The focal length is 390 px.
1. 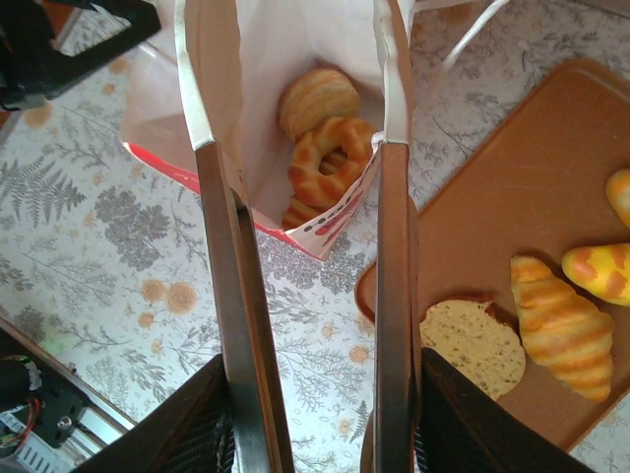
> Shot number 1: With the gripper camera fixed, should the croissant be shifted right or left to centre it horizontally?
Left.
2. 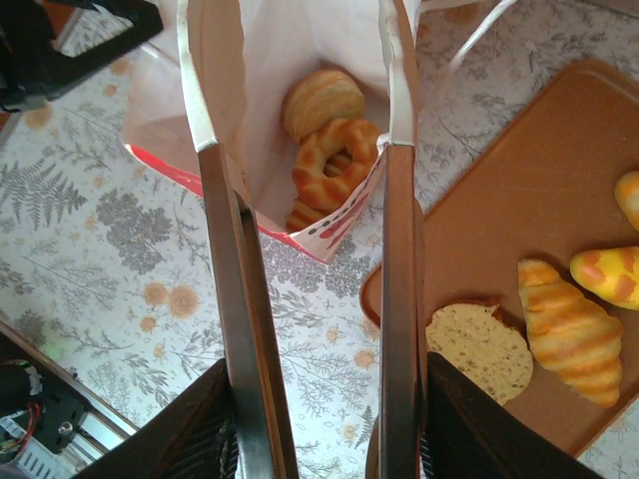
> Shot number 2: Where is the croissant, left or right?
Right.
